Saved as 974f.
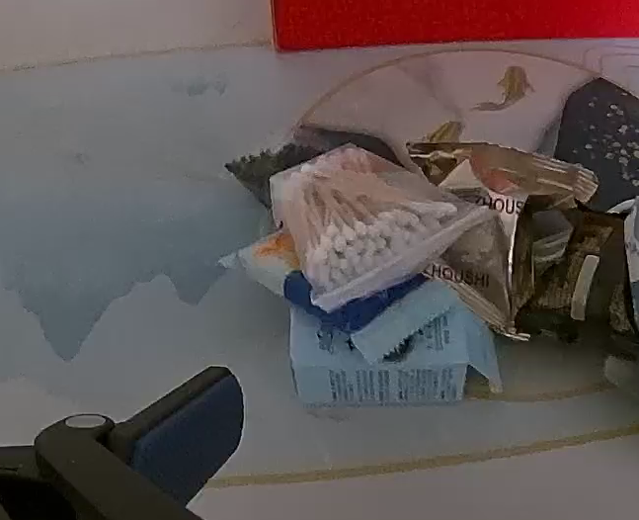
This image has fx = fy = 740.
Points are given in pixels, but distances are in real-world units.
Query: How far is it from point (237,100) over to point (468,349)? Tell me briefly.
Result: Looks like 22.8 centimetres.
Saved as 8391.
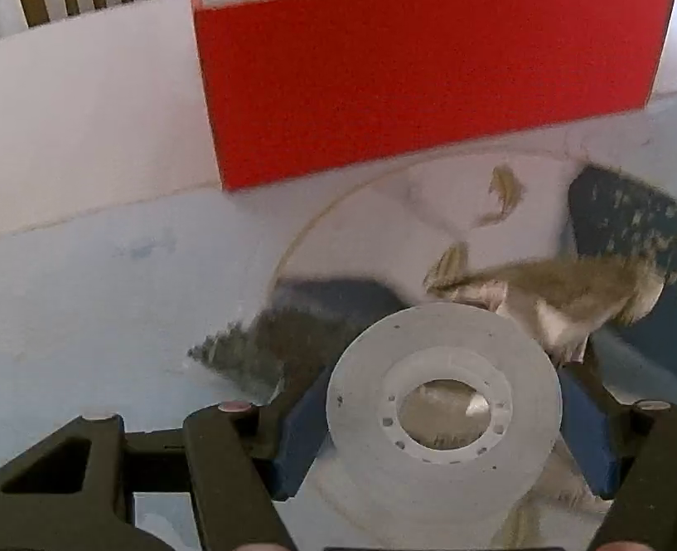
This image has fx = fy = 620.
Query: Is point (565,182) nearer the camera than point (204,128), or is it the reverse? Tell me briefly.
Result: Looks like point (565,182).
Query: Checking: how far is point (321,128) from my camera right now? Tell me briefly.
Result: Somewhere near 32.4 centimetres.
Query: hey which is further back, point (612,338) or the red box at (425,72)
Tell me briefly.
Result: The red box at (425,72) is more distant.
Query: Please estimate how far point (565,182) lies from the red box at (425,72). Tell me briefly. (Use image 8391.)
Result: Best guess: 10.1 centimetres.
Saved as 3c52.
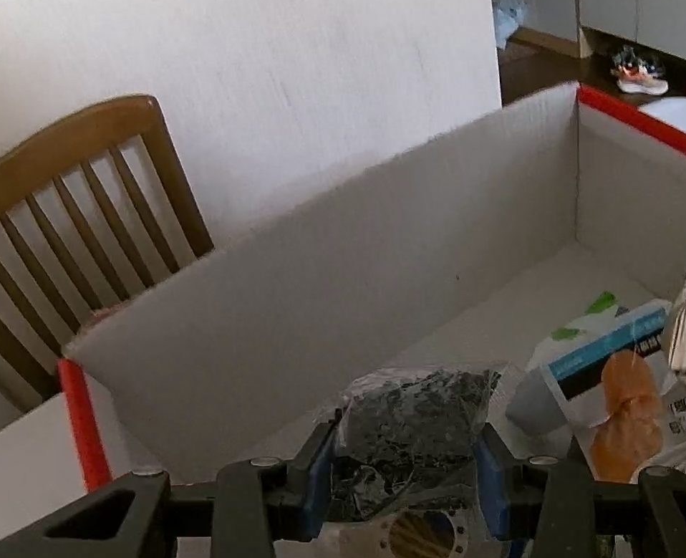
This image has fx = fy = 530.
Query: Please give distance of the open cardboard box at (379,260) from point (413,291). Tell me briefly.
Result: I'd say 3.1 centimetres.
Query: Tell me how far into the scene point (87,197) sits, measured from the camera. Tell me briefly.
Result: 84.4 centimetres or so.
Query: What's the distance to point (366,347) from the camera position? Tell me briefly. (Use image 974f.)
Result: Maybe 28.5 centimetres.
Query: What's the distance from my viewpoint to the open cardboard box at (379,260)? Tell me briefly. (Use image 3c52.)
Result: The open cardboard box at (379,260) sits about 25.1 centimetres away.
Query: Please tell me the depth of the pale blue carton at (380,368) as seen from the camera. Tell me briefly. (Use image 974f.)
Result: That's 29.0 centimetres.
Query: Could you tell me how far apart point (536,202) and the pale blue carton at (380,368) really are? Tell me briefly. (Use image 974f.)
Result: 11.1 centimetres
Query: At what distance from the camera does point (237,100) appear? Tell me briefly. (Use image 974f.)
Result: 44.3 centimetres from the camera.
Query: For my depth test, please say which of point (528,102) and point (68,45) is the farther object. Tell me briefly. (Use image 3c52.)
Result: point (68,45)
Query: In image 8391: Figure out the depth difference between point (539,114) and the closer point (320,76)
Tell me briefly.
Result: Roughly 5.9 centimetres farther from the camera.
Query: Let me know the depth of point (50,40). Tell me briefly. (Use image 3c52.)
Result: 70.5 centimetres.
